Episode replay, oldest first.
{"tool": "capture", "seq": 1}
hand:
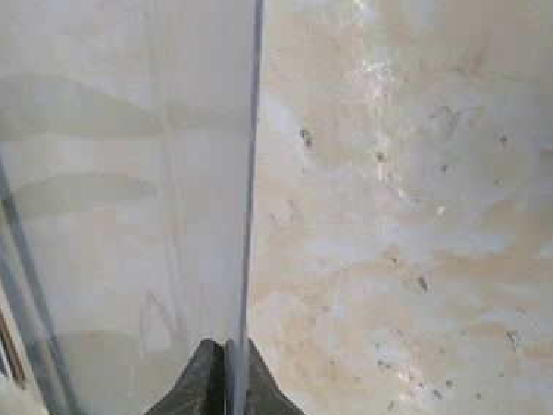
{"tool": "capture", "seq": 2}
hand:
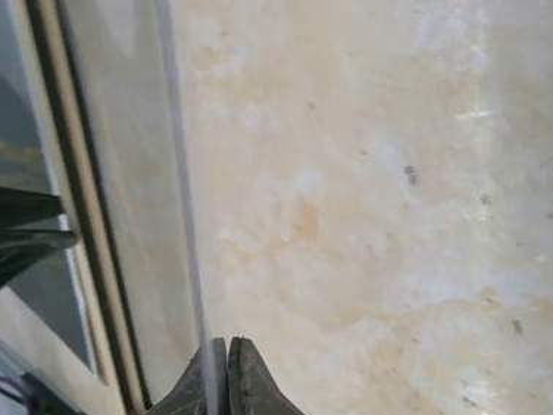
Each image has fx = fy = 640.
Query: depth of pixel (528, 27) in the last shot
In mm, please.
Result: 161 mm
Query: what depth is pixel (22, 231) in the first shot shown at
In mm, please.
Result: 360 mm
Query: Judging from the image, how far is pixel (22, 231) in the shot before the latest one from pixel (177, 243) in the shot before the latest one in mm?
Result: 140 mm
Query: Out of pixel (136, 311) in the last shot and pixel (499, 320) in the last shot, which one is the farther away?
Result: pixel (136, 311) in the last shot
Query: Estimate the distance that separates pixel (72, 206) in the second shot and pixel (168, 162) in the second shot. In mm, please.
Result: 115 mm
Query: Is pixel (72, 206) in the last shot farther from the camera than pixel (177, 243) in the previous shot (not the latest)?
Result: yes
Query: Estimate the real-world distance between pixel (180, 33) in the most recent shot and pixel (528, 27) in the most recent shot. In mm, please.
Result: 148 mm
